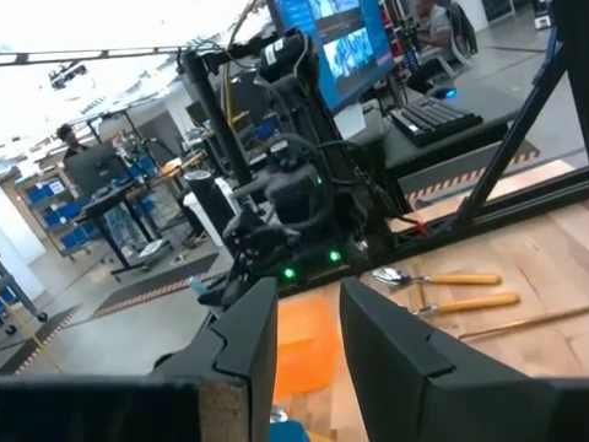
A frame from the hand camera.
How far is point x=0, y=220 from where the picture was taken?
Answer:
~478.0 centimetres.
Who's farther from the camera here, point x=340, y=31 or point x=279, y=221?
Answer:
Point x=340, y=31.
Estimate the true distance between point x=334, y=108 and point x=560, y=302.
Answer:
~63.7 centimetres.
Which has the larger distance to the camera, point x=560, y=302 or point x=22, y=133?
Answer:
Point x=22, y=133.
